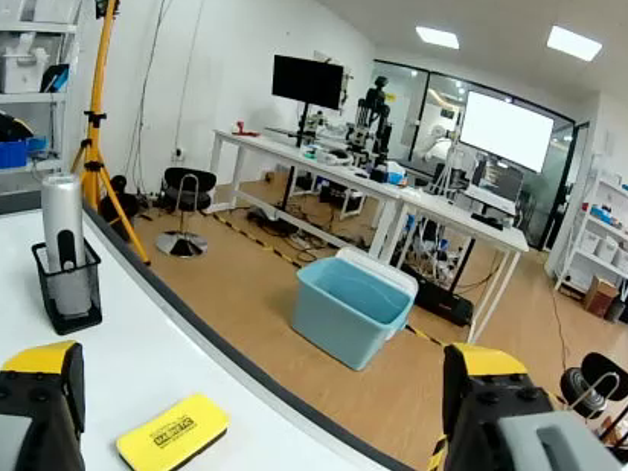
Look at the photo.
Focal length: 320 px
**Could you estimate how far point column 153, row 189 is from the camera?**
~272 cm

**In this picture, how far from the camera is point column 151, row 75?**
~220 cm

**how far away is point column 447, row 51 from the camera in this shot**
~432 cm

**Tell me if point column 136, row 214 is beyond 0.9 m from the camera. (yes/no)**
yes

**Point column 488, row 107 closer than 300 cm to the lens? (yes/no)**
yes

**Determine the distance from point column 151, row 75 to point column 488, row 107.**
~259 cm

